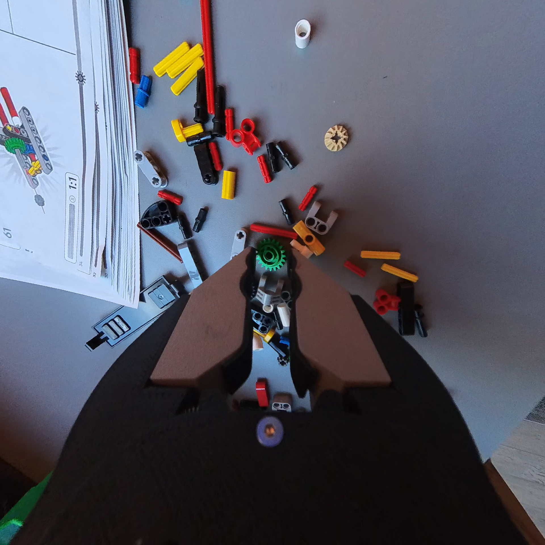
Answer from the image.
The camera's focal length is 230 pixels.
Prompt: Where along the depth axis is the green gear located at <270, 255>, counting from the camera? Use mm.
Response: The green gear located at <270, 255> sits about 150 millimeters away.

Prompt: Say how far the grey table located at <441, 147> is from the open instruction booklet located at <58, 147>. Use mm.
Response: Approximately 229 millimeters.

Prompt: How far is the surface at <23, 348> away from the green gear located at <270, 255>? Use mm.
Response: About 256 millimeters, straight-line.

